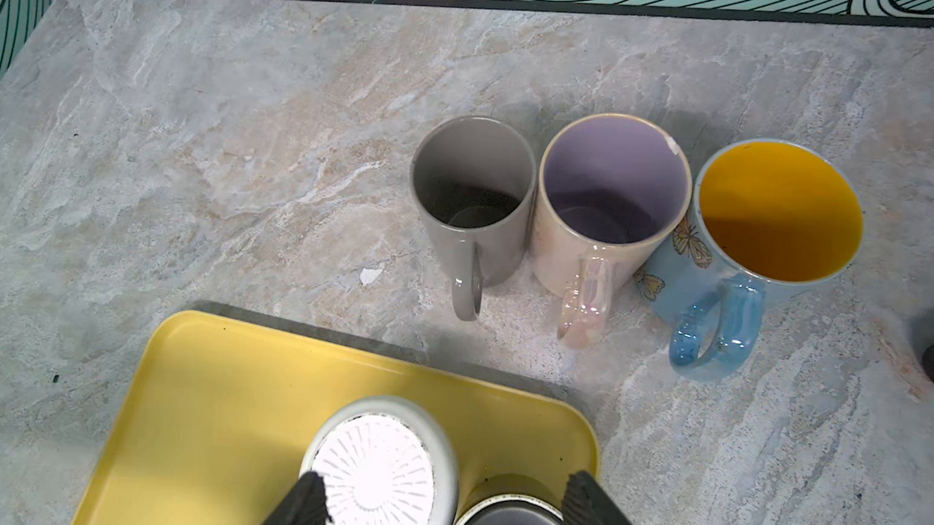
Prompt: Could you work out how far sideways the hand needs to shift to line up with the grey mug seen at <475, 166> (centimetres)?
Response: Probably 3.0cm right.

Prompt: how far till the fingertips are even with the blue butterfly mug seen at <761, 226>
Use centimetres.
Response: The blue butterfly mug seen at <761, 226> is 20.2cm ahead.

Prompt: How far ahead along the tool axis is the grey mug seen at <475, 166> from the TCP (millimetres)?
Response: 247mm from the fingertips.

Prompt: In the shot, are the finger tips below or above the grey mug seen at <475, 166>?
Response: In the shot, the finger tips are below the grey mug seen at <475, 166>.

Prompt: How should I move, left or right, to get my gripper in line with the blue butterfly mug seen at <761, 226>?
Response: right

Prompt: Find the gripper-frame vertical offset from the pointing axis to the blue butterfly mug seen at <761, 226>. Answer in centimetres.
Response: For the arm to point straight at the blue butterfly mug seen at <761, 226>, its up/down shift in the gripper's own frame is 2.0cm down.

